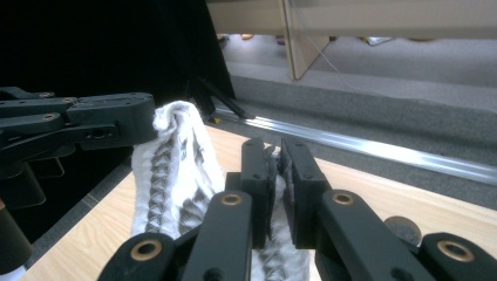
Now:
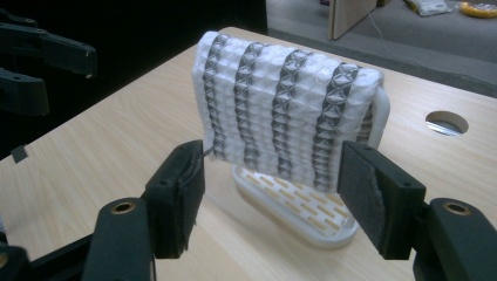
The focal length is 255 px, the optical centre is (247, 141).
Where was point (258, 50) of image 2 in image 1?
out of view
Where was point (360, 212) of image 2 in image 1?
on the gripper
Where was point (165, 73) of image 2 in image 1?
[129, 189]
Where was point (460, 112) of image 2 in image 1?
[412, 217]
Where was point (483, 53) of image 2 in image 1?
[432, 75]
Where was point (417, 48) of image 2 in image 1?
[374, 77]
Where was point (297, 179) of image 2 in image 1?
out of view
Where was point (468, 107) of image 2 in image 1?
[418, 208]
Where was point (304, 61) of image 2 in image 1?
out of view
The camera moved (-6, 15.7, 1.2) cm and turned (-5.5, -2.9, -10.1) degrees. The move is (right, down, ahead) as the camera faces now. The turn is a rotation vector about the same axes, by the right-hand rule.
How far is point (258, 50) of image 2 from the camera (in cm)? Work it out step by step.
Same point in image 1: out of view, so can't triangulate
Estimated depth ≈ 17.5 cm
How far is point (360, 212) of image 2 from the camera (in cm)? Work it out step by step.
Same point in image 1: it moves with the camera, so can't triangulate
Estimated depth ≈ 8.6 cm
